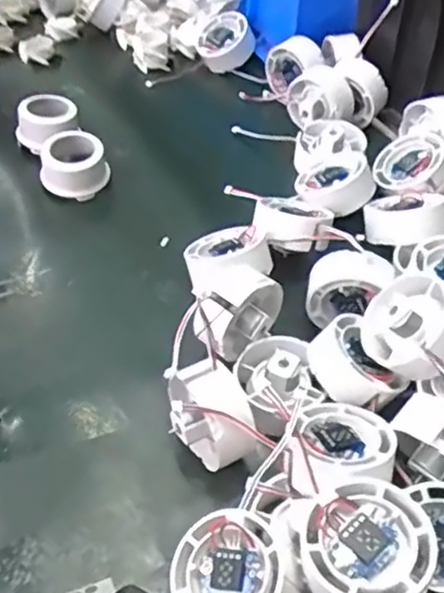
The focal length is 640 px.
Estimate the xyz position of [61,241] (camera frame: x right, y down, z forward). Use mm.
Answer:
(-124, -42, 495)

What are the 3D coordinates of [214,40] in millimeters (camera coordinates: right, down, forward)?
(-8, -248, 634)

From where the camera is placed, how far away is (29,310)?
0.454 m

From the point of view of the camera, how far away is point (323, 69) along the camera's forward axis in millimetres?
554

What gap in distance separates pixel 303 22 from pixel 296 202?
214 millimetres

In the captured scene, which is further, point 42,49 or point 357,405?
point 42,49

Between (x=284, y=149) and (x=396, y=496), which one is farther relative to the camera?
(x=284, y=149)

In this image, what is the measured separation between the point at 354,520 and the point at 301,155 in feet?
1.093

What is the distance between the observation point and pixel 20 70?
661 millimetres

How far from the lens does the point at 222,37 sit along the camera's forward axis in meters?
0.636

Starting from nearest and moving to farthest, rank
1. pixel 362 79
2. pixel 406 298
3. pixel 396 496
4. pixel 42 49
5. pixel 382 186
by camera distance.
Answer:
pixel 396 496, pixel 406 298, pixel 382 186, pixel 362 79, pixel 42 49

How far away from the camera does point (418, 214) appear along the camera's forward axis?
1.461 feet

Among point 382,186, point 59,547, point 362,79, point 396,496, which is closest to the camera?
point 396,496

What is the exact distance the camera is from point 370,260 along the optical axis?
1.268 ft

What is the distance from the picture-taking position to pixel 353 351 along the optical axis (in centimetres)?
36.2

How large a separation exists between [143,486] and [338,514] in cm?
11.0

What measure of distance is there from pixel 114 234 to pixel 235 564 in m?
0.289

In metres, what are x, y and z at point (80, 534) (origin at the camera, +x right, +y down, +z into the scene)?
(-0.073, 0.122, 0.325)

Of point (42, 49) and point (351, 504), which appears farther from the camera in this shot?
point (42, 49)

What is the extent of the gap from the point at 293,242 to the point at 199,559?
0.717ft

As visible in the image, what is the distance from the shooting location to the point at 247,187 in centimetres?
54.5

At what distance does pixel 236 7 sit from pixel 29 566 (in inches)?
22.08

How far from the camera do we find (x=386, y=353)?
0.358 meters
